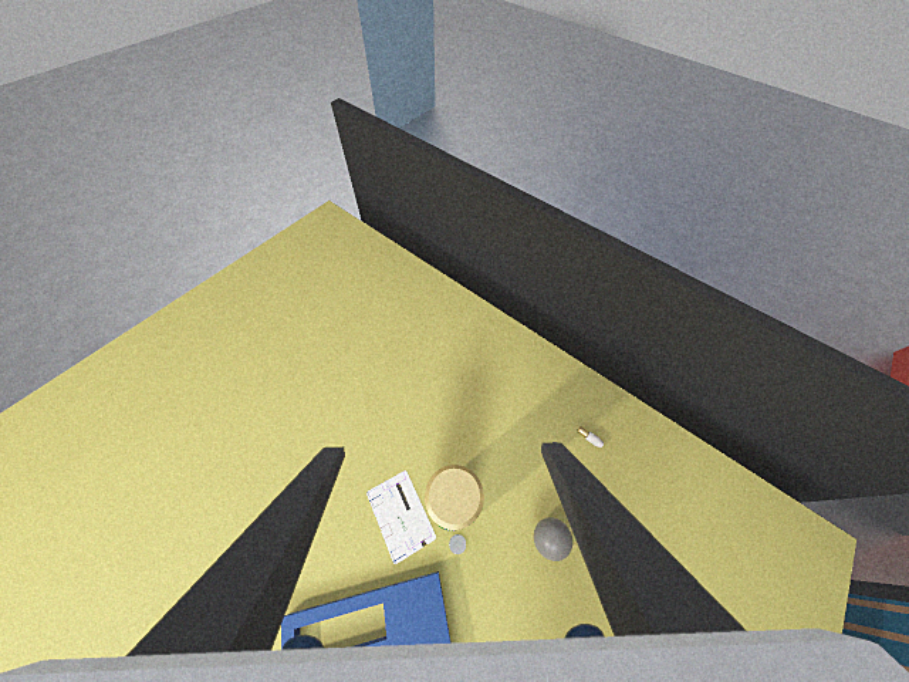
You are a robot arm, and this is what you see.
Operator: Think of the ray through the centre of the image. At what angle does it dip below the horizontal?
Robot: 60 deg
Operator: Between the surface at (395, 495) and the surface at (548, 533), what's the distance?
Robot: 183 mm
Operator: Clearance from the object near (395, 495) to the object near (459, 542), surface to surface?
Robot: 17 mm
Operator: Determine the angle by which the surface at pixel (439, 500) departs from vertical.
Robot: 90 deg
